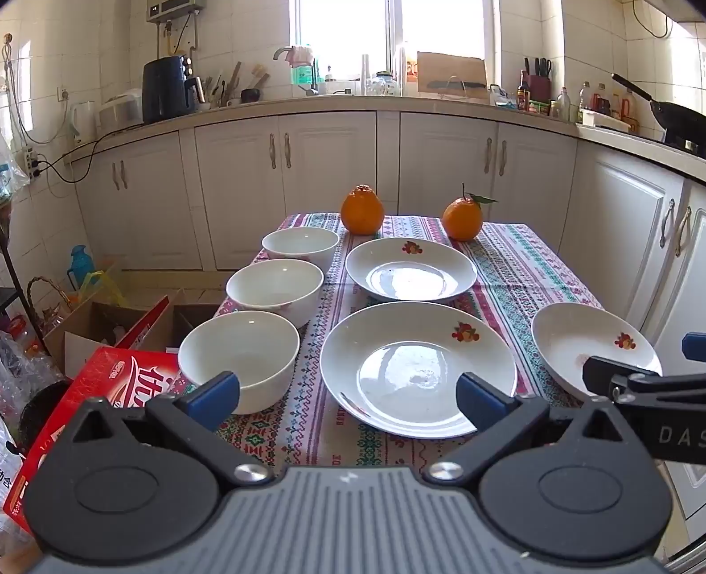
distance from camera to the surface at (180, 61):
1051 mm
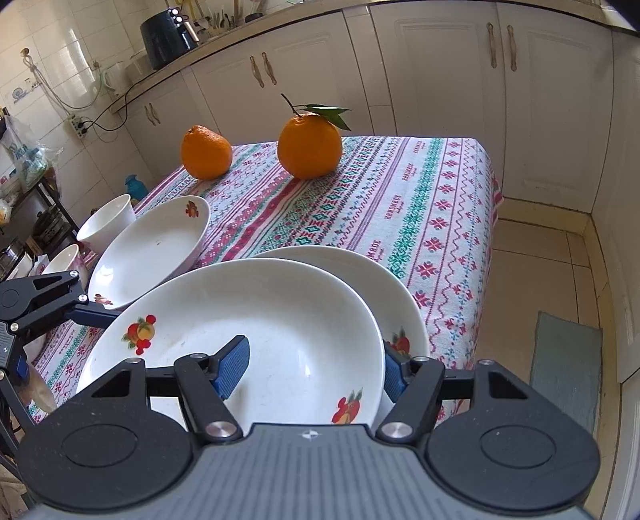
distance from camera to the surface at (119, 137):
1446 mm
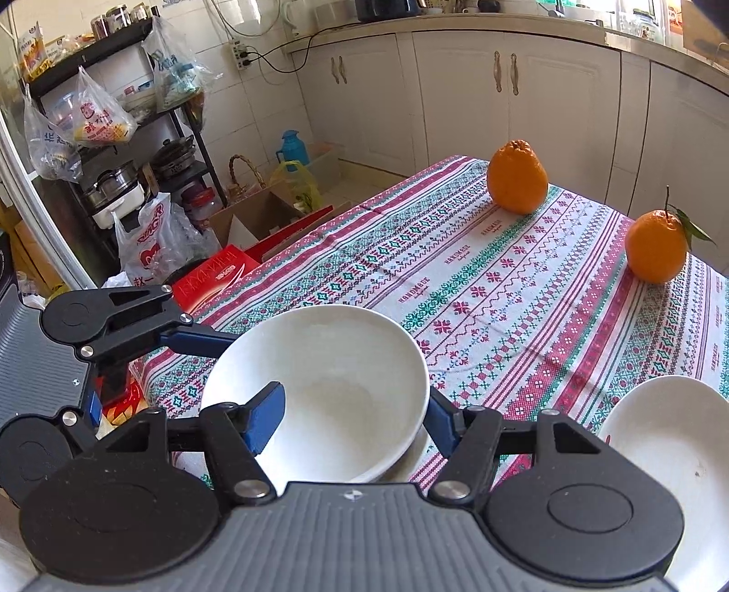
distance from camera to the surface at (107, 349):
132 mm
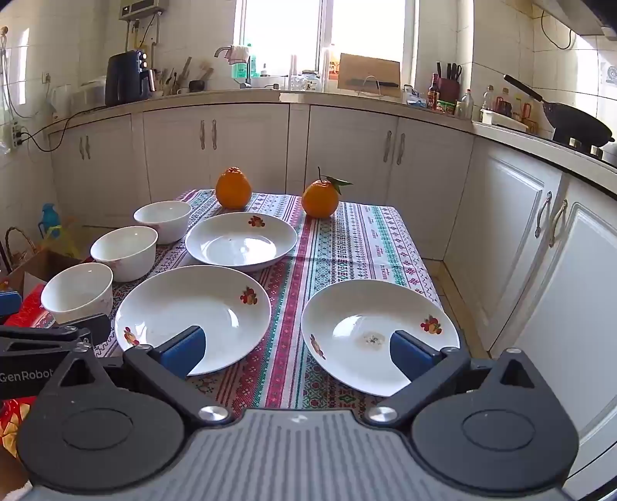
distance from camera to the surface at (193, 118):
1109 mm
